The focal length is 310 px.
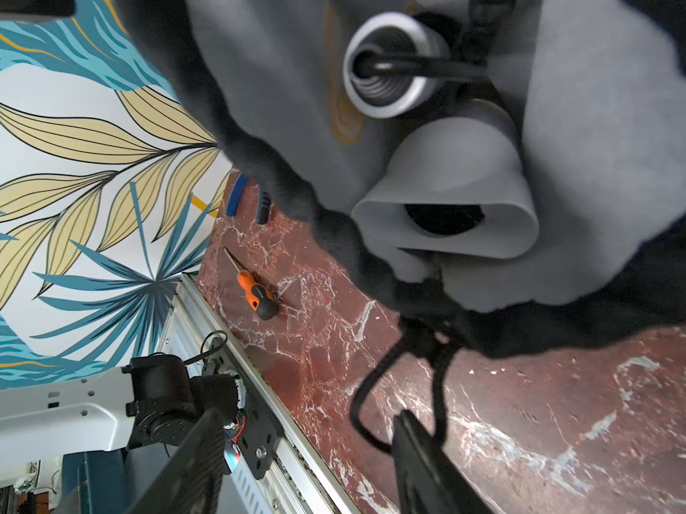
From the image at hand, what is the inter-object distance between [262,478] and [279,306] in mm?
194

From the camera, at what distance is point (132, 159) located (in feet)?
1.624

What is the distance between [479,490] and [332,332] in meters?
0.171

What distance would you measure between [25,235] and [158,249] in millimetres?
200

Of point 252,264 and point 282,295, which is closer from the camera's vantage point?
point 282,295

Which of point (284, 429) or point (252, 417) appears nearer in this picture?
point (284, 429)

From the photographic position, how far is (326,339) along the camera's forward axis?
13.73 inches

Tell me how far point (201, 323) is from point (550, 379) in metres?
0.512

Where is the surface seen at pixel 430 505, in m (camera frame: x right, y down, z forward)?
(0.019, 0.052, 0.073)

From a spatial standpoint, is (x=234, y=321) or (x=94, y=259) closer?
(x=234, y=321)

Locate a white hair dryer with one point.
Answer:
[444,179]

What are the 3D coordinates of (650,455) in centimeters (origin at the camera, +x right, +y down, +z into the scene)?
(16.4, 10.0, 19.2)

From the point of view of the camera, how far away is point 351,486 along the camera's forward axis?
0.301 meters

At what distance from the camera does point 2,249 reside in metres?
0.414

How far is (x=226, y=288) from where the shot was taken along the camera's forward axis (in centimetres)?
50.4

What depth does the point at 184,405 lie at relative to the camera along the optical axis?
1.081 feet

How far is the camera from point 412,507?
0.280ft

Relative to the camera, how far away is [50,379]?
52.6 cm
